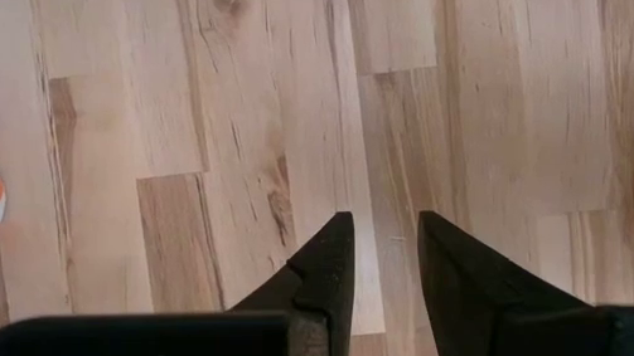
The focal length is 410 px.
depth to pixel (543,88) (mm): 209
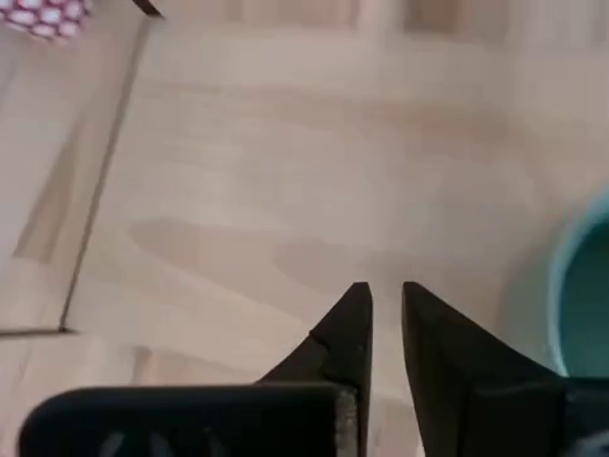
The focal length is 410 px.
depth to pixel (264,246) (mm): 226
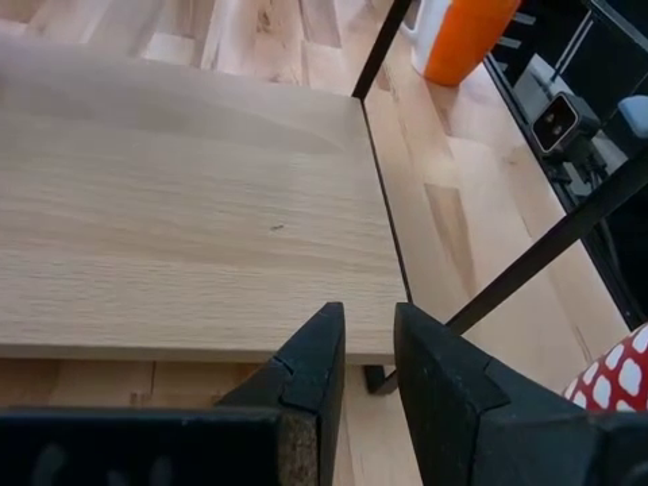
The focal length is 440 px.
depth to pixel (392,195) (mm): 326
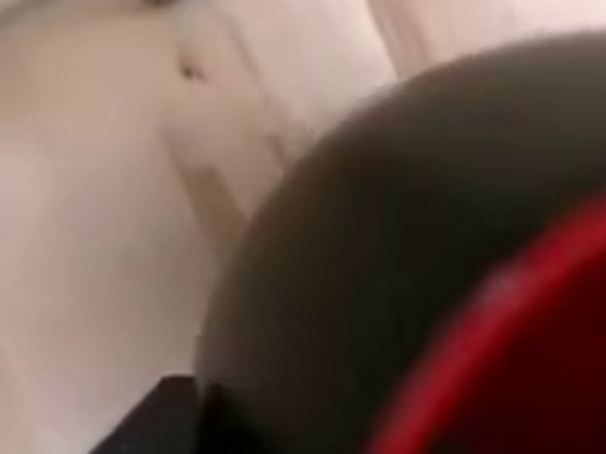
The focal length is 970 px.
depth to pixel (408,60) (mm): 179
